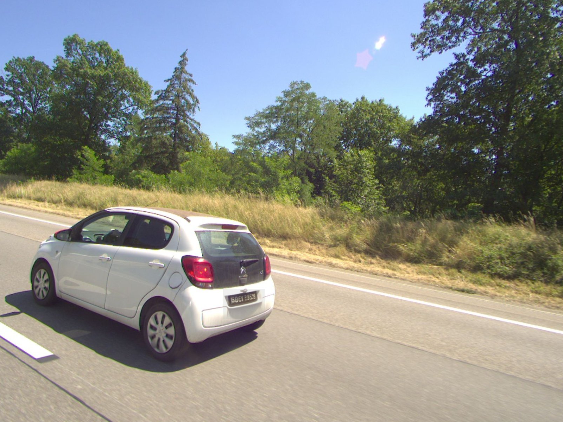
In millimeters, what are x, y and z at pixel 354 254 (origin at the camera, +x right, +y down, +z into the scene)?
(3099, 1793, 14960)

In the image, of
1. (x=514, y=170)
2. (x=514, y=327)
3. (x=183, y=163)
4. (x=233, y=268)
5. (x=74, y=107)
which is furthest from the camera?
(x=74, y=107)

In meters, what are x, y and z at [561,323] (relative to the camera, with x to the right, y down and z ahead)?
(6.72, 2.59, 8.48)

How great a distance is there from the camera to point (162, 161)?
31940mm

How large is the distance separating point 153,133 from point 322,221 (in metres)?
21.8

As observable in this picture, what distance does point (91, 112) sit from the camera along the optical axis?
3768 centimetres

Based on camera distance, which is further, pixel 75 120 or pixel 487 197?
pixel 75 120

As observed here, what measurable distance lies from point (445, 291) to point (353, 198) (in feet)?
44.3

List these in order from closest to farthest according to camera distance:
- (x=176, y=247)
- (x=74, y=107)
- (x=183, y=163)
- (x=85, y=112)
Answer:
1. (x=176, y=247)
2. (x=183, y=163)
3. (x=74, y=107)
4. (x=85, y=112)

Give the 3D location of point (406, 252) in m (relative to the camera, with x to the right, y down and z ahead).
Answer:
(5.07, 1.64, 14.29)

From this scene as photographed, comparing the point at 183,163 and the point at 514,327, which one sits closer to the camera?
the point at 514,327

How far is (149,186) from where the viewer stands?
29.9m

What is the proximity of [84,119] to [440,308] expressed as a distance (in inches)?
1609

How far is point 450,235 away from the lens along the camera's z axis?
1468cm

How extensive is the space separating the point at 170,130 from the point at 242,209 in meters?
17.4

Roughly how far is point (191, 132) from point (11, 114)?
38225 mm

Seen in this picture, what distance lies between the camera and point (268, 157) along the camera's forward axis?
27.5m

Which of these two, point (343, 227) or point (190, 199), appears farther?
point (190, 199)

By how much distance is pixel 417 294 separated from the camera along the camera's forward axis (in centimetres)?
1000

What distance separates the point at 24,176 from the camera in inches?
1688

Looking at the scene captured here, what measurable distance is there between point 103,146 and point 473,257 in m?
38.5

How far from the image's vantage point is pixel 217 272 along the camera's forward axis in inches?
123

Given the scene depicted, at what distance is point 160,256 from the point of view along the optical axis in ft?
12.3
